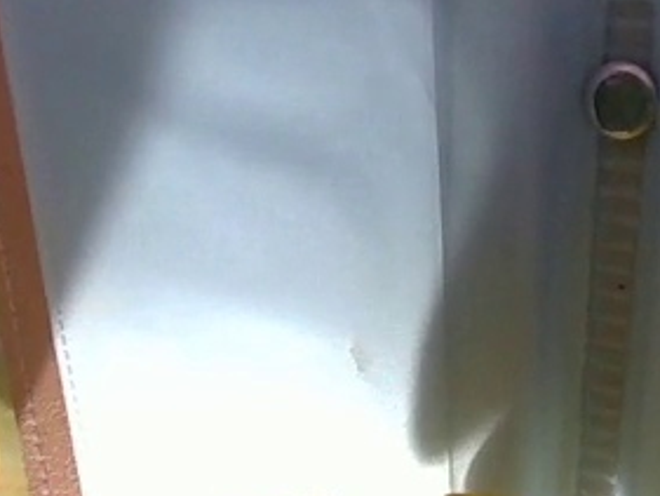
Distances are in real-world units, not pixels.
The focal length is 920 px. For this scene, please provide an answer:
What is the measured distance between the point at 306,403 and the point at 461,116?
0.139 feet

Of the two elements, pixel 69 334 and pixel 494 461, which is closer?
pixel 494 461

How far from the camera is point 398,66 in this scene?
89mm

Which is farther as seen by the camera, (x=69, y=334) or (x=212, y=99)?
(x=69, y=334)

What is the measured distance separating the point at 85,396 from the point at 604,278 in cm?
7.6

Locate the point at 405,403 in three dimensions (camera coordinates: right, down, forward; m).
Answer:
(0.009, 0.017, 0.105)

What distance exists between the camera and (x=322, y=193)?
9.9cm

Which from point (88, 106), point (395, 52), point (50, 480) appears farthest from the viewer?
point (50, 480)

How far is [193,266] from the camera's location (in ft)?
0.365

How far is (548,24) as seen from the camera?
0.080m

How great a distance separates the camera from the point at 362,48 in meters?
0.089

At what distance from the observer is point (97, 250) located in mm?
118

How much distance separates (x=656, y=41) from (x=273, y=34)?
0.038m

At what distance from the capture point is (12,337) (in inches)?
5.25

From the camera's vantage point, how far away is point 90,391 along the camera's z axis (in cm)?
13.0

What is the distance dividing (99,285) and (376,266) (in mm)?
41

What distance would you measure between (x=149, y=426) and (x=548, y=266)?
63 mm

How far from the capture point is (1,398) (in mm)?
143

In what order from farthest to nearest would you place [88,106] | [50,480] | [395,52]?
[50,480]
[88,106]
[395,52]

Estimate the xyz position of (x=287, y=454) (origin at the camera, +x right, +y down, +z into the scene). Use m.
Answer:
(-0.005, 0.026, 0.117)

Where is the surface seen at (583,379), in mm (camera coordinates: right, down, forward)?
(26, 13, 94)
